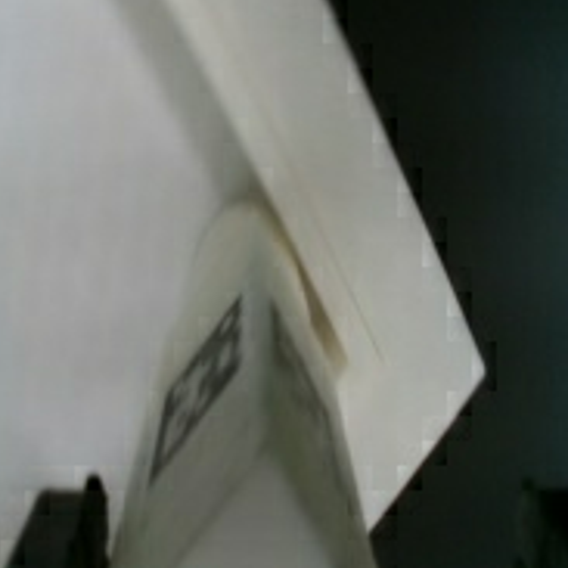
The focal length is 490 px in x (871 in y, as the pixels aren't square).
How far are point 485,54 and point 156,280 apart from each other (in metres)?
0.104

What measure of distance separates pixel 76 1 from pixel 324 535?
10.8 centimetres

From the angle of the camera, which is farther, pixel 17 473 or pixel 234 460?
pixel 17 473

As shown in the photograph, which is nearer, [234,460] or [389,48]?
[234,460]

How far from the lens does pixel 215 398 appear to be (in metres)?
0.078

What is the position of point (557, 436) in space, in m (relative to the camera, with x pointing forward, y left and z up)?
(0.169, -0.093, -0.029)

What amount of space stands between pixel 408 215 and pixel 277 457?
7.2 cm

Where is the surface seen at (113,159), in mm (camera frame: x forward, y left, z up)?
(138, 48, 20)

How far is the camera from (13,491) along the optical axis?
0.505 ft

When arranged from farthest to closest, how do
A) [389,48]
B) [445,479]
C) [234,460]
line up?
[445,479]
[389,48]
[234,460]

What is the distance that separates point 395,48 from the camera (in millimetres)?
141

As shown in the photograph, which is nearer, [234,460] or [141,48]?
[234,460]

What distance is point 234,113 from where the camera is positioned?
11.3cm

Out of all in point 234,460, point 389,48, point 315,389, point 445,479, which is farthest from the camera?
point 445,479

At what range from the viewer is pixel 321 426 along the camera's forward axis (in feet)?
0.283

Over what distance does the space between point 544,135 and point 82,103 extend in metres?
0.136

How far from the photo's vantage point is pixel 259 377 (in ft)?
0.235

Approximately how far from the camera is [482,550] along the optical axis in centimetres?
17.5

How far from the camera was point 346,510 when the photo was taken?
77 millimetres

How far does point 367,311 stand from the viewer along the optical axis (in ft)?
0.412

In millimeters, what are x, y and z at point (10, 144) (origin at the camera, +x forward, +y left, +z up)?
(135, 76, 22)

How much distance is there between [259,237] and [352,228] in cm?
2.3

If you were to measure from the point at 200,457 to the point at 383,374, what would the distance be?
0.069 m
